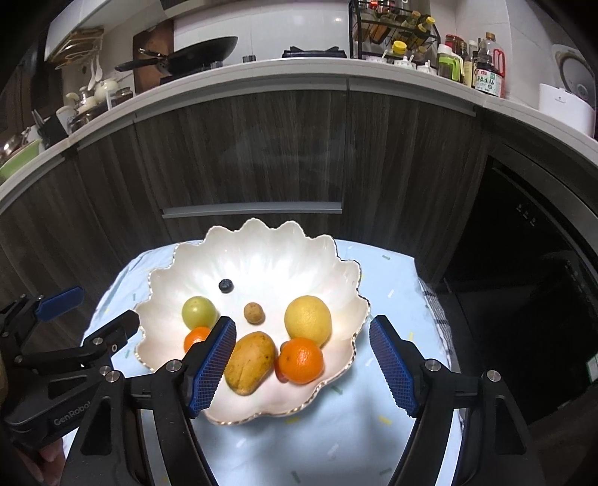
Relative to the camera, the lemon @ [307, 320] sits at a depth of 24 cm.
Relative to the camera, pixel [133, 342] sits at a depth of 26 cm.
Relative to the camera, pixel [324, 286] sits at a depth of 31 cm.
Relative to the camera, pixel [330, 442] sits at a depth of 18 cm.
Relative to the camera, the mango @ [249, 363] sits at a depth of 22 cm.
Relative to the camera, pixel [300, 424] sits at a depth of 20 cm.
